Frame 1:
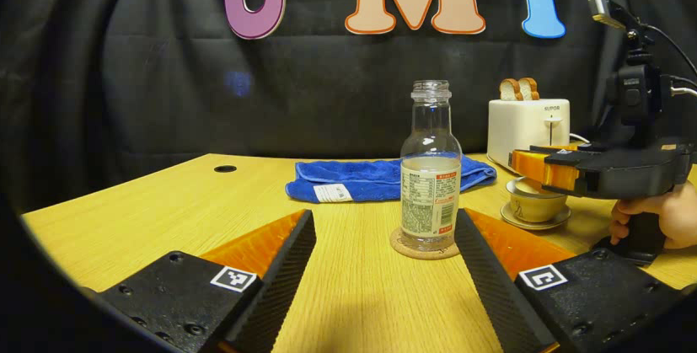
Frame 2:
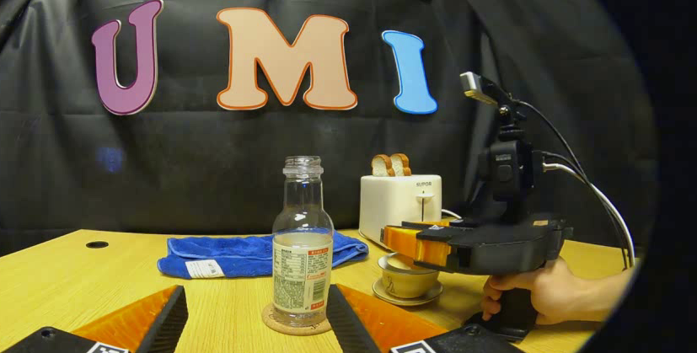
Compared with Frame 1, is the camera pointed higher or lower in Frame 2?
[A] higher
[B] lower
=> [A] higher
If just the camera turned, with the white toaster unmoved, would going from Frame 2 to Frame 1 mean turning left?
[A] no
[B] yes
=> [B] yes
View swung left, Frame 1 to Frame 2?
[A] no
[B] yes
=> [A] no
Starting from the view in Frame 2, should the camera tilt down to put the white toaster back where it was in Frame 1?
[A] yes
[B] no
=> [A] yes
